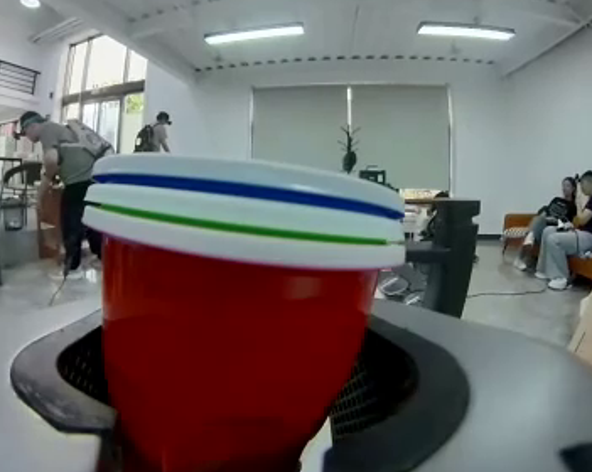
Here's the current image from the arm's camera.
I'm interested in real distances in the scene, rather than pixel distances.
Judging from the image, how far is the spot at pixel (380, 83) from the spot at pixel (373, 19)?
1.44 metres.
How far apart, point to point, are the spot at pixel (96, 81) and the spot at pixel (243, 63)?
4.19 metres.
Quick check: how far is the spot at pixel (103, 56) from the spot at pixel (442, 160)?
7.95 metres.
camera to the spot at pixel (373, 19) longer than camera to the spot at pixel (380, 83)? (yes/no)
No.
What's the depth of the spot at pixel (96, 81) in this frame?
4.25 metres.
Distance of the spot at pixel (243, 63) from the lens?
3.70 metres.
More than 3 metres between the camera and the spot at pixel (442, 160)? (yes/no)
Yes.
